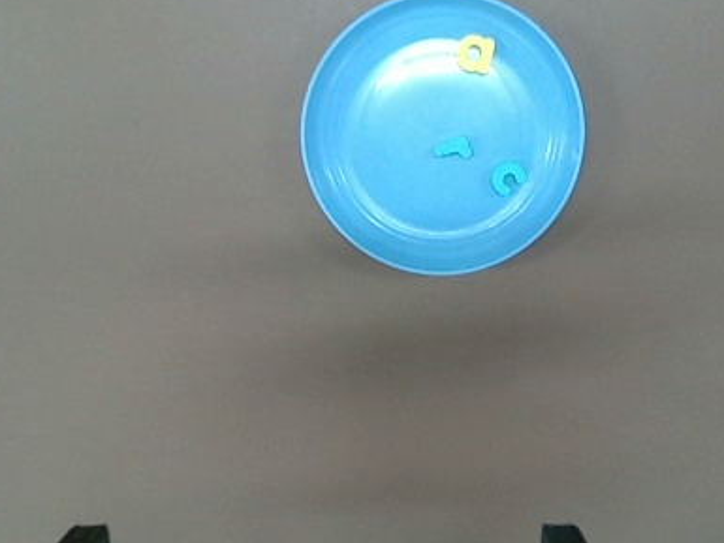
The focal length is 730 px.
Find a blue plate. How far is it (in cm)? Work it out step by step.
Location: (388, 166)
Edge pixels: (301, 133), (585, 133)
Span in pixels = 585 - 301 = 284 px
Actual span ~ 19.7 cm
Depth = focal length * actual span / span in pixels = 730 * 19.7 / 284 = 50.6 cm
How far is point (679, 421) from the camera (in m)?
0.568
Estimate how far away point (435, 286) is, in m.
0.560
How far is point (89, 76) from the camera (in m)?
0.545
